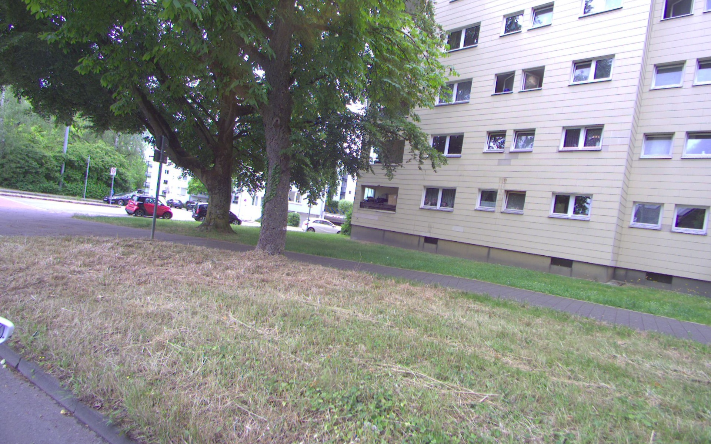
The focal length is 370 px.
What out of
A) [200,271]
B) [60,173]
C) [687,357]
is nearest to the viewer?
[687,357]

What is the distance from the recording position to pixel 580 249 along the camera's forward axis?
1432 centimetres

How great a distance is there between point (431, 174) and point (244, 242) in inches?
409

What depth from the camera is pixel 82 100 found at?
562 inches

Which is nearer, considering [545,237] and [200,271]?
[200,271]

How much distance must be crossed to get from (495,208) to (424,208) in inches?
145

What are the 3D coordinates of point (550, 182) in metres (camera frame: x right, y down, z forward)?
(8.02, -1.96, 15.20)

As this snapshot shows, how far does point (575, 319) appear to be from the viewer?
6233 mm

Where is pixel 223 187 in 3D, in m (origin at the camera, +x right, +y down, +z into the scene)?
(-5.68, -1.82, 15.55)

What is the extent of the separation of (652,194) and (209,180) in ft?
58.0

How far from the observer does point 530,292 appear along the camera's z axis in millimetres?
9219

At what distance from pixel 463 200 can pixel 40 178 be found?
1532 inches

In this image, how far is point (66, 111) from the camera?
50.0 ft

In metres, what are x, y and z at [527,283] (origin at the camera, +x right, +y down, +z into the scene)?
(4.84, 1.41, 10.40)

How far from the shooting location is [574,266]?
1445cm

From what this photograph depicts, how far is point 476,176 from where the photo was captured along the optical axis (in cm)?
1743

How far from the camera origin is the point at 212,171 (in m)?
15.5

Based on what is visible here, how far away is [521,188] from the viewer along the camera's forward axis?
16.0 meters

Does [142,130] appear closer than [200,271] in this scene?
No

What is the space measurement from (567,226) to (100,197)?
43.8m

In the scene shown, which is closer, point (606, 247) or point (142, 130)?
point (606, 247)

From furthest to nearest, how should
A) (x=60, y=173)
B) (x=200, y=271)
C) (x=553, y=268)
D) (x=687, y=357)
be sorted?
(x=60, y=173) → (x=553, y=268) → (x=200, y=271) → (x=687, y=357)

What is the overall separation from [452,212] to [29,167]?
126ft
